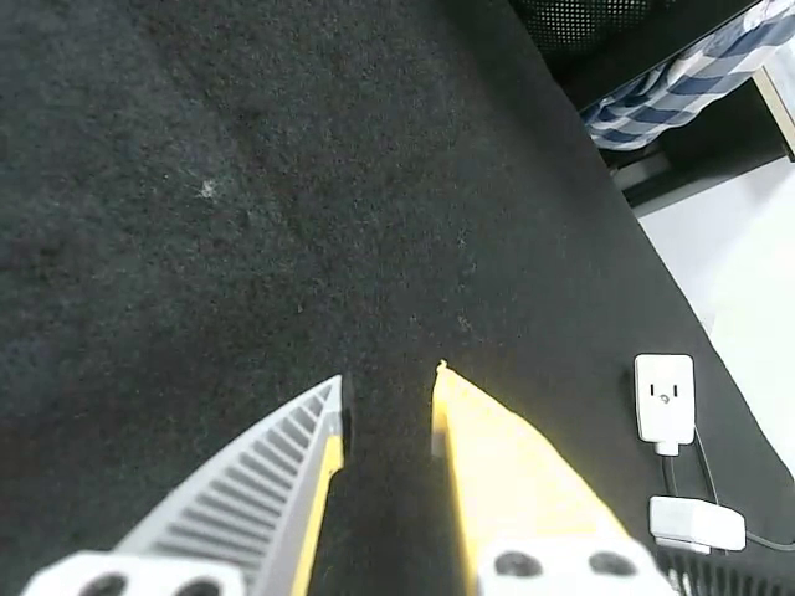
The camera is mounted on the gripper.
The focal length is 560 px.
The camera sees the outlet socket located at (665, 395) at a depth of thirty-one centimetres.
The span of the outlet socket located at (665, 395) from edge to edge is three centimetres.
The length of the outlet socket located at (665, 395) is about six centimetres.
